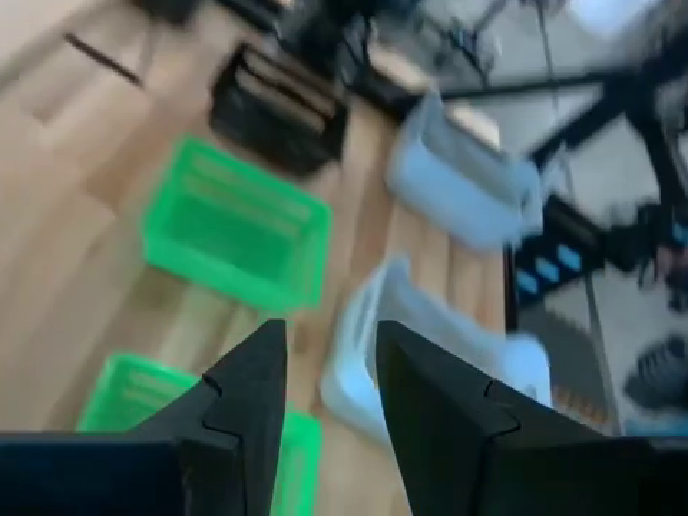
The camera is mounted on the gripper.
Input: How should the jaws travel relative to themselves to get to the black basket at pixel (x=285, y=121)?
A. 24 mm left / 27 mm up / 437 mm forward B. 24 mm right / 27 mm down / 437 mm forward C. 24 mm left / 27 mm down / 437 mm forward D. 24 mm right / 27 mm up / 437 mm forward
Output: A. 24 mm left / 27 mm up / 437 mm forward
Input: Distance, please: fingertips to the green basket at pixel (x=238, y=230).
A. 101 mm B. 233 mm C. 154 mm D. 352 mm
Output: D. 352 mm
